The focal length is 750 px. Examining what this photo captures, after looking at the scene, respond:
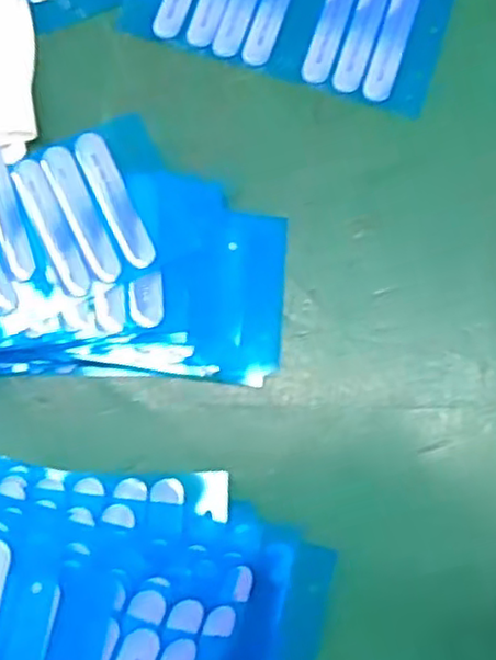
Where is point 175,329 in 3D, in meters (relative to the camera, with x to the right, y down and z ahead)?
(-0.024, 0.000, 0.253)

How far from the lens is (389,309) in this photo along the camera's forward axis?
261 mm

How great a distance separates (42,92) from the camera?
0.280m

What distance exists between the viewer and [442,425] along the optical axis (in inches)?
9.97

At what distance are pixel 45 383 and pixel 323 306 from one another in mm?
99

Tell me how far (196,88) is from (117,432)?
12.8 cm

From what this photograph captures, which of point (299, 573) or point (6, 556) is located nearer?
point (6, 556)

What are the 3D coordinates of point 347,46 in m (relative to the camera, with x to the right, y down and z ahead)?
(0.038, -0.108, 0.279)

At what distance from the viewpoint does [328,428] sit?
0.845 ft

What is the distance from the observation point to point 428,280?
0.262 metres

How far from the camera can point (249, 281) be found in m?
0.263

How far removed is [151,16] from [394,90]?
9.7 centimetres

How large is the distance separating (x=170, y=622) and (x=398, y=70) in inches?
8.06

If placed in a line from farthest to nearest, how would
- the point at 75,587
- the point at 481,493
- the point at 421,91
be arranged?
the point at 421,91 → the point at 481,493 → the point at 75,587

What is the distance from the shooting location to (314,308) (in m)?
0.265

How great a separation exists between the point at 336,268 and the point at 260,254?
0.090ft

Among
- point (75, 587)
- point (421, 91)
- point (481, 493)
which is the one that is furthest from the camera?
point (421, 91)

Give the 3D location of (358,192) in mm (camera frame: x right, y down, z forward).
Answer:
(40, -50, 269)

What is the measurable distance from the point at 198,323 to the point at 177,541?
0.069 metres

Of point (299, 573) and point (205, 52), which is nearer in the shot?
point (299, 573)

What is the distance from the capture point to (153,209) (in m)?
0.254

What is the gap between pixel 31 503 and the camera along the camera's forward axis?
9.24 inches

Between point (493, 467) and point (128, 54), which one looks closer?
point (493, 467)
